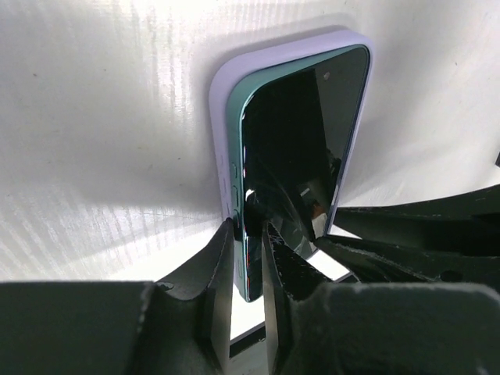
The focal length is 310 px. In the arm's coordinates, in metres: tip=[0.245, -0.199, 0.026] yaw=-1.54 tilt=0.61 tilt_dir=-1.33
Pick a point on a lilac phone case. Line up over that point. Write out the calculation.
Lilac phone case: at (223, 87)
Spot straight below the gripper: (242, 230)
Offset right in the picture: about -0.004 m
Offset up in the picture: about 0.071 m
Picture right, in the arm's axes = (cos(yaw), sin(yaw)) = (cos(-1.54), sin(-1.54)) = (0.031, -1.000)
Picture up, in the arm's axes = (-sin(yaw), cos(yaw)) = (1.000, 0.031)
Move = offset right * picture right + offset up * picture up = -0.004 * (0.031, -1.000) + 0.071 * (1.000, 0.031) = (0.071, 0.006) m
Target = tip + move = (0.245, -0.199) + (0.071, 0.006) = (0.316, -0.193) m
Length of the move = sqrt(0.071^2 + 0.006^2) = 0.071 m
Lined up already (within 0.02 m)? 0.071 >= 0.02, so no
